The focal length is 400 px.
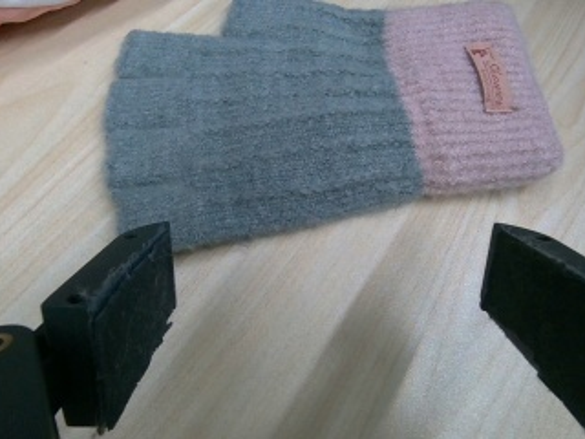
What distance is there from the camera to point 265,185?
12.8cm

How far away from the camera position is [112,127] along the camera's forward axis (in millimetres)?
135

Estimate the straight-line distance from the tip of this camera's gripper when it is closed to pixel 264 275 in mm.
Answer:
25

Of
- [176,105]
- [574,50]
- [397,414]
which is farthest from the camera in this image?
[574,50]

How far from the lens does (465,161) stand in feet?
0.441

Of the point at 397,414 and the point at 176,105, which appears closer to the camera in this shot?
the point at 397,414

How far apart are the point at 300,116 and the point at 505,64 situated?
0.260ft

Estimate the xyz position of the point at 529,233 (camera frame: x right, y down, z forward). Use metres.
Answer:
(0.051, 0.003, 0.085)

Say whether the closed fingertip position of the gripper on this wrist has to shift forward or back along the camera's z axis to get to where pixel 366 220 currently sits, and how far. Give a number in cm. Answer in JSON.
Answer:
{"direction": "forward", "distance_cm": 2.3}

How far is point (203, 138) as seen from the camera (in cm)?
13.3

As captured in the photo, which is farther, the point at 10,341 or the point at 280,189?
the point at 280,189

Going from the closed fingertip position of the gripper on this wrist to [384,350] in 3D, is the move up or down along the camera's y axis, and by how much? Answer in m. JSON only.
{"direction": "down", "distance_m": 0.032}

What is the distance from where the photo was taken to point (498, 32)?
0.150 meters

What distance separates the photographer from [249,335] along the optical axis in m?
0.118

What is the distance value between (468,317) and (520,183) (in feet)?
0.173

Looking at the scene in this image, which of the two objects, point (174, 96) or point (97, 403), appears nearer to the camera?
point (97, 403)

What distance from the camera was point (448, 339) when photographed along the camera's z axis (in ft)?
0.402

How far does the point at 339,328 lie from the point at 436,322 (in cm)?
3.1

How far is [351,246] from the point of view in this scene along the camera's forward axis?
0.435 feet

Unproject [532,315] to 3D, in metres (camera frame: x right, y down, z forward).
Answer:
(0.048, 0.019, 0.078)

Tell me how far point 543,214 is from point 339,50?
99mm

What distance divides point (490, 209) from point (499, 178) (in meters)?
0.012

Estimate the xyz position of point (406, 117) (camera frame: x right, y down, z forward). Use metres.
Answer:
(0.039, -0.035, 0.136)

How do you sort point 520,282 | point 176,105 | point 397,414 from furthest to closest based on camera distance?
point 176,105
point 397,414
point 520,282

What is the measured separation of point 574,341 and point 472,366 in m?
0.057

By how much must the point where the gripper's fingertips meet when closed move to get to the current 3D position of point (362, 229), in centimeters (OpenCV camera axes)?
(1.4, -0.4, 2.2)

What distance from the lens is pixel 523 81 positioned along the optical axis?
14.2 centimetres
